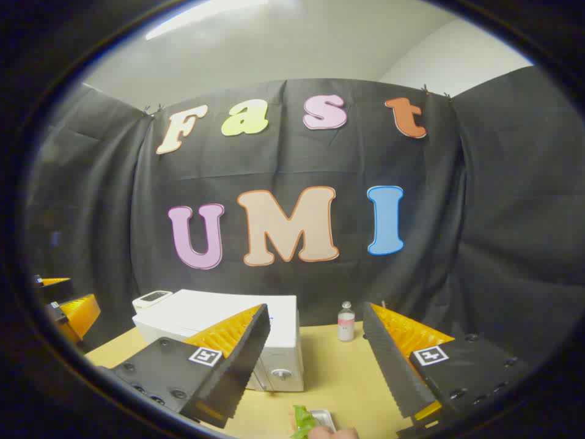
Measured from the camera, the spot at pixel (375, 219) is 70.3 centimeters away.
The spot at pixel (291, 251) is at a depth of 73.2 centimeters.
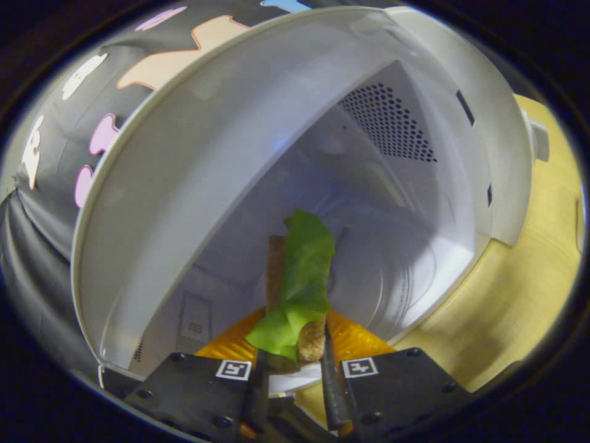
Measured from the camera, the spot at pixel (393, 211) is 20.0 centimeters away.
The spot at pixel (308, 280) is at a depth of 10.4 centimeters.
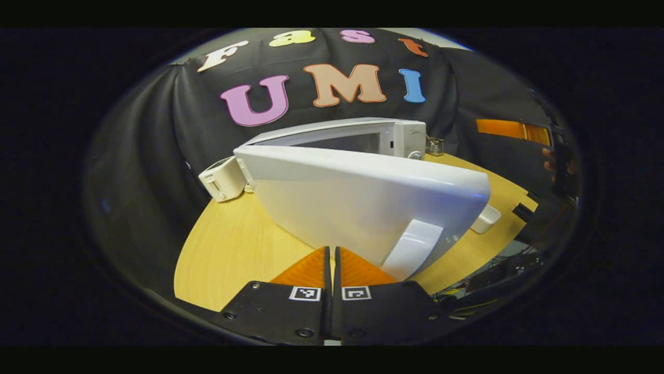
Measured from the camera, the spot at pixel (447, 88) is 60.8 centimeters away.
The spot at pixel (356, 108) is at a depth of 66.5 centimeters.
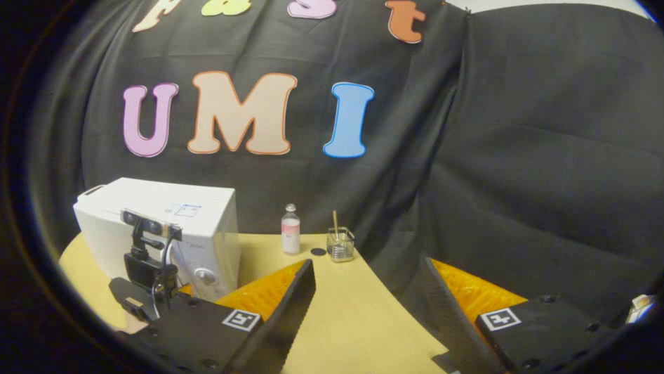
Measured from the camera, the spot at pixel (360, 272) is 66.0 centimeters away.
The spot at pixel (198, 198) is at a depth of 51.0 centimeters.
